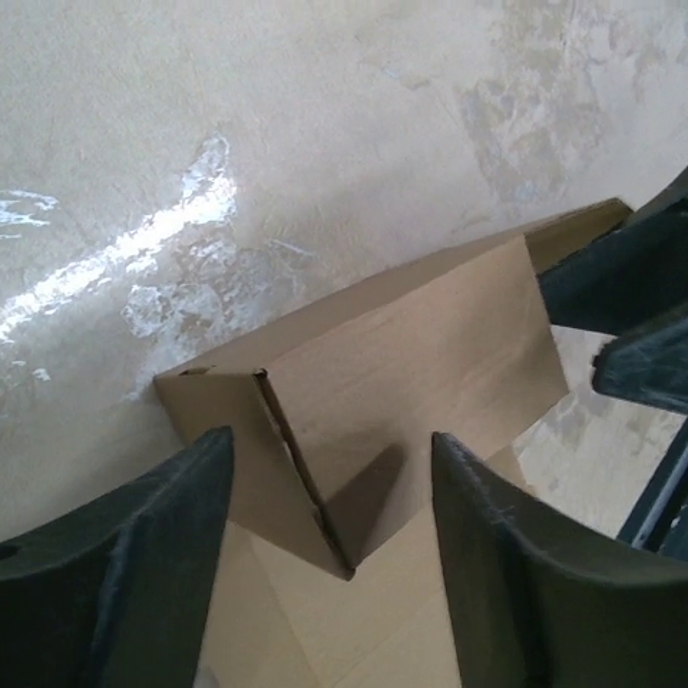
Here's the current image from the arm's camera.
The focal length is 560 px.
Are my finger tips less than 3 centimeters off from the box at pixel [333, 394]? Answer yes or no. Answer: Yes.
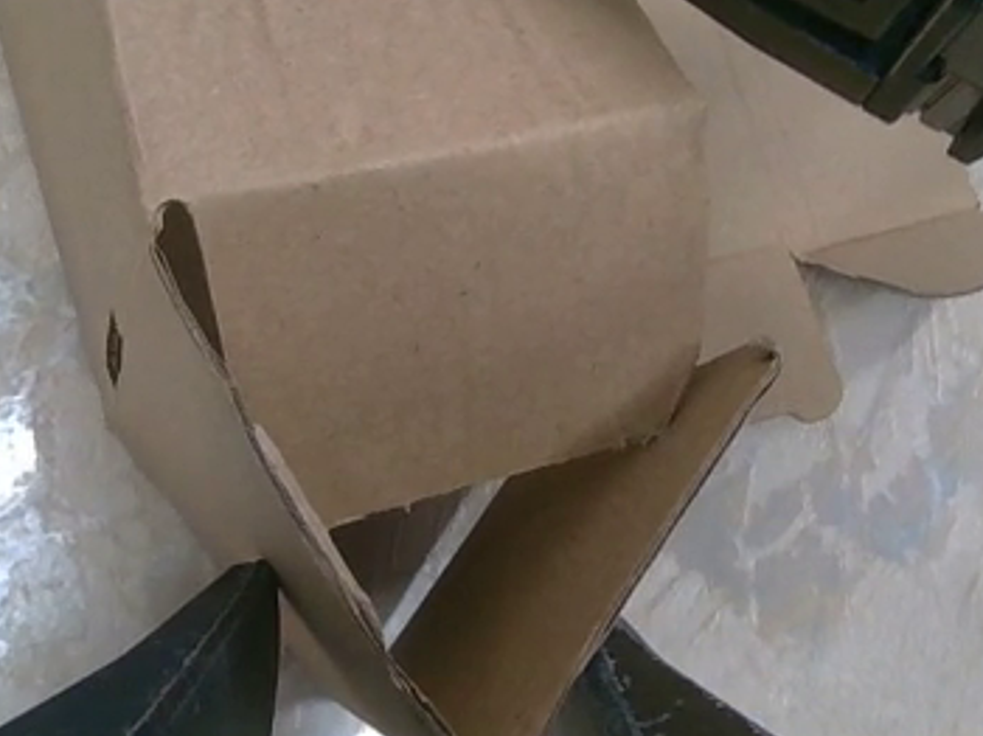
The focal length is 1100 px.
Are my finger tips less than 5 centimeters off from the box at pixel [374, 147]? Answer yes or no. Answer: No.
